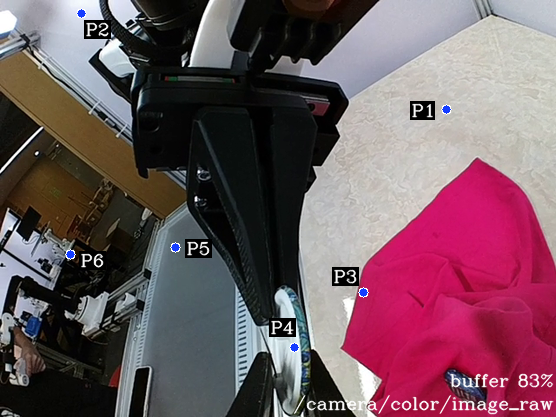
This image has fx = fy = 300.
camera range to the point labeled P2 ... 498 mm
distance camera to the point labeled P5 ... 826 mm
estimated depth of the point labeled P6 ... 2541 mm
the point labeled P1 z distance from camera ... 471 mm
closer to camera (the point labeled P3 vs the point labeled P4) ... the point labeled P4
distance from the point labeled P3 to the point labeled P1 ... 367 mm
